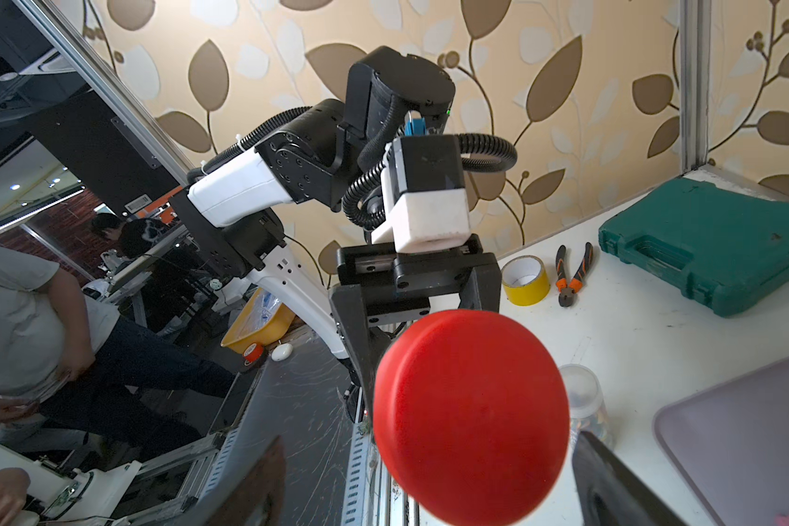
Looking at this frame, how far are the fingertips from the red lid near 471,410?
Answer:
20 mm
